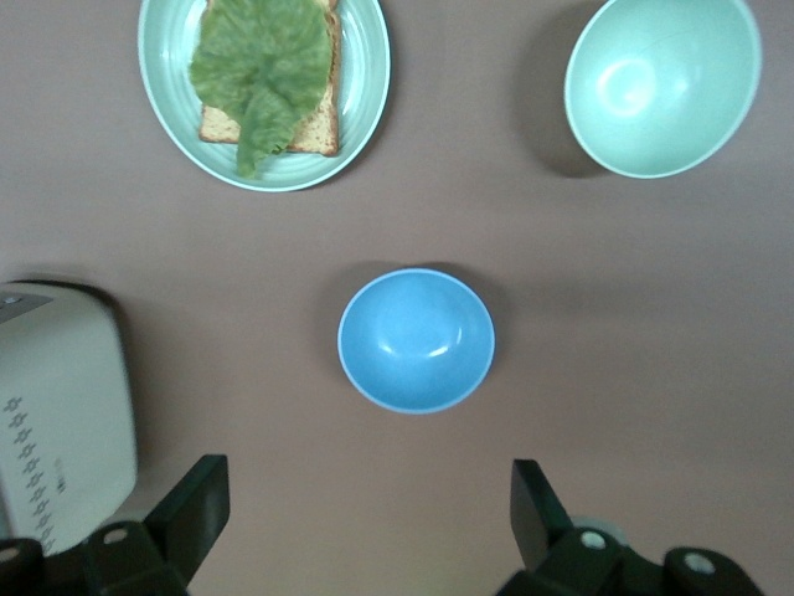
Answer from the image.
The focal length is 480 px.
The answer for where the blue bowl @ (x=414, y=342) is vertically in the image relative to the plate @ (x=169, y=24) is down.
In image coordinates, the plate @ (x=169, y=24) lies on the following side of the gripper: left.
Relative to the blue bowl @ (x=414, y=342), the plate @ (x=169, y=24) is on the left in the image.
